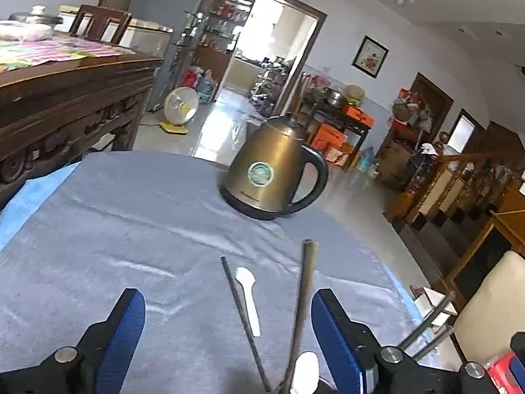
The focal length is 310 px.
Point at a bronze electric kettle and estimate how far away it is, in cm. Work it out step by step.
Position in the image: (260, 181)
Edge pixels: (238, 211), (305, 144)
Size in the image = √((305 - 238)² + (211 - 144)²) = 95 px
True size ≈ 20.5 cm
Distance from the camera = focal length · true size / size in the image = 310 · 20.5 / 95 = 66.9 cm
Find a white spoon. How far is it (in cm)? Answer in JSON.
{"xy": [244, 276], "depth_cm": 49.5}
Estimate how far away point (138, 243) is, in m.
0.466
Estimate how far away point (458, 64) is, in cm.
375.9
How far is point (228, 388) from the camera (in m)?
0.318
